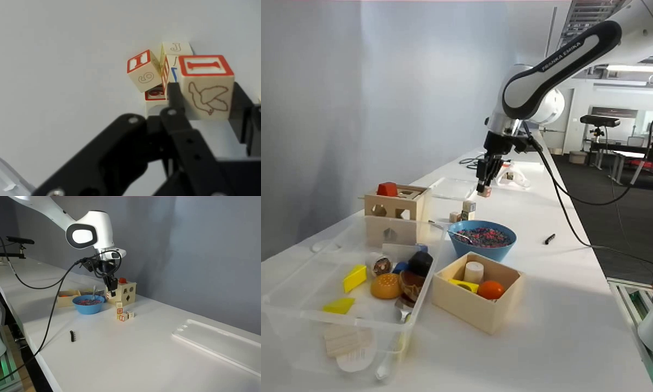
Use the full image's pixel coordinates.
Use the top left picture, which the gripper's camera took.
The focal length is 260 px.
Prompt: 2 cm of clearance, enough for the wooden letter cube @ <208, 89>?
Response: no

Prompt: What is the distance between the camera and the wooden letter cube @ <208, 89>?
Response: 153 mm

